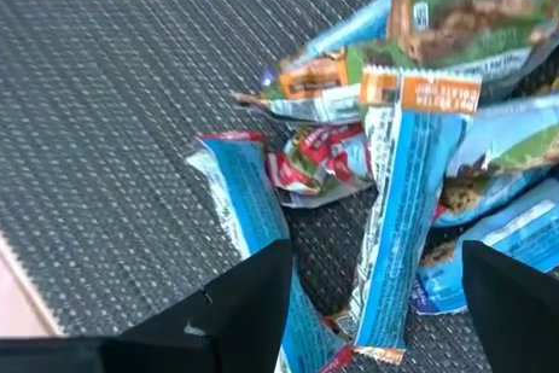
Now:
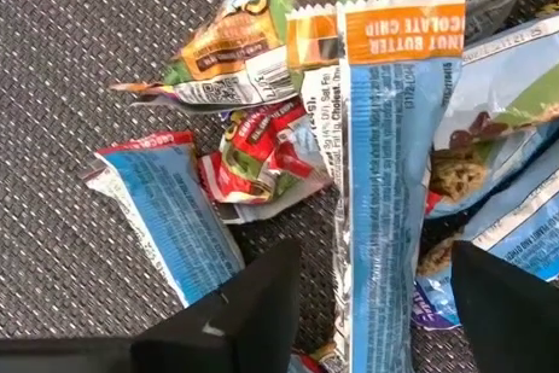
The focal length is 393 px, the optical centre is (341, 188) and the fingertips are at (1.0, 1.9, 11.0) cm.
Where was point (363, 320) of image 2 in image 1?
[378, 286]
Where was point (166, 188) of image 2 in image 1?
[245, 171]
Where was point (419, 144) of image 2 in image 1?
[437, 169]
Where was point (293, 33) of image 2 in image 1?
[366, 81]
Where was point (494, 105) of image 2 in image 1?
[493, 151]
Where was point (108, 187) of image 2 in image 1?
[201, 164]
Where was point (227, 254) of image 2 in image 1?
[282, 227]
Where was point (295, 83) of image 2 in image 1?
[359, 114]
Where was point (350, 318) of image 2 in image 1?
[369, 282]
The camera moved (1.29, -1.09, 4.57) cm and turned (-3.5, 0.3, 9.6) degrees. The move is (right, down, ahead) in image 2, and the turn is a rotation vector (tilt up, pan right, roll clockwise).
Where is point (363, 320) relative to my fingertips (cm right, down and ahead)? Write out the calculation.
Same point in image 1: (378, 286)
Lens distortion: small
With the camera's turn undone = (378, 286) rotated by (3.5, -0.3, -9.6) degrees = (389, 254)
Parallax in y = 254 - 320 = -66 px
Pixels from centre = 254 - 188 = 66 px
Depth = (focal length * move down - pixels from centre * move ahead) / parallax = (393 * (-1.09) - 66 * 4.57) / (-66) = (-428.37 - 301.62) / (-66) = -729.99 / (-66) = 11.1 cm
Right of the camera = (x - centre x) * depth / focal length = (363 - 341) * 11.1 / 393 = 0.6 cm
Down from the camera = (y - centre y) * depth / focal length = (320 - 188) * 11.1 / 393 = 3.7 cm
From the fingertips = (right, down, depth) - fingertips = (0.6, 3.7, 11.1) - (1.0, 1.9, 11.0) = (-0.4, 1.8, 0.1) cm
Between the fingers? maybe
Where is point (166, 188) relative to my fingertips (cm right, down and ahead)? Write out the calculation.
Same point in image 1: (245, 171)
Lens distortion: small
With the camera's turn undone = (245, 171) rotated by (3.5, -0.3, -9.6) degrees = (239, 163)
Parallax in x = 239 - 166 = 73 px
Pixels from centre = 239 - 341 = -102 px
Depth = (focal length * move right - pixels from centre * move ahead) / parallax = (393 * 1.29 - (-102) * 4.57) / 73 = (506.97 - (-466.14)) / 73 = 973.11 / 73 = 13.3 cm
Right of the camera = (x - centre x) * depth / focal length = (166 - 341) * 13.3 / 393 = -5.9 cm
Down from the camera = (y - centre y) * depth / focal length = (188 - 188) * 13.3 / 393 = 0.0 cm
From the fingertips = (right, down, depth) - fingertips = (-5.9, 0.0, 13.3) - (1.0, 1.9, 11.0) = (-6.9, -1.9, 2.3) cm
Between the fingers? no
